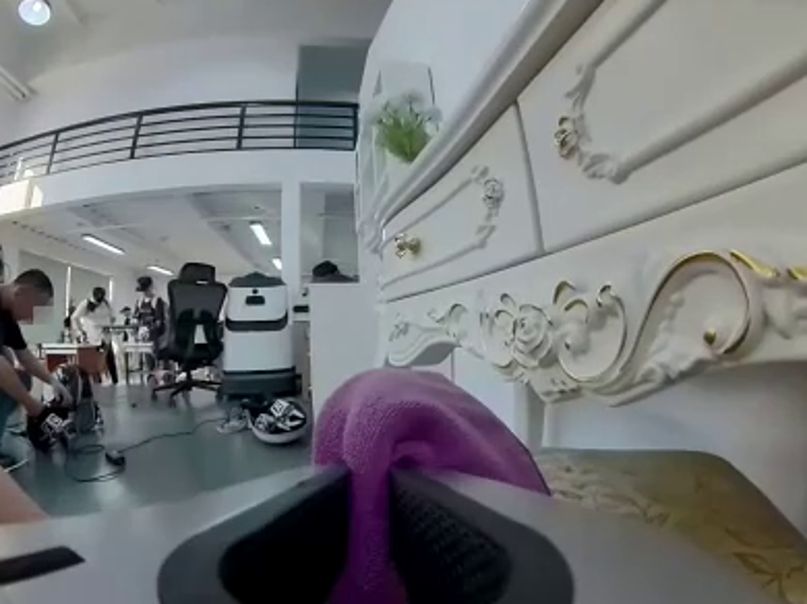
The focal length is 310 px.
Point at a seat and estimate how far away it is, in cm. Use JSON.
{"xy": [195, 298], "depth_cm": 238.7}
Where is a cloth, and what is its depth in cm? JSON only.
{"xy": [390, 416], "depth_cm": 10.6}
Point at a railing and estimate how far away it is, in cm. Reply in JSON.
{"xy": [214, 127], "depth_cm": 340.1}
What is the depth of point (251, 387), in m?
2.422
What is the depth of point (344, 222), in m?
4.523
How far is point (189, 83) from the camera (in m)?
3.341
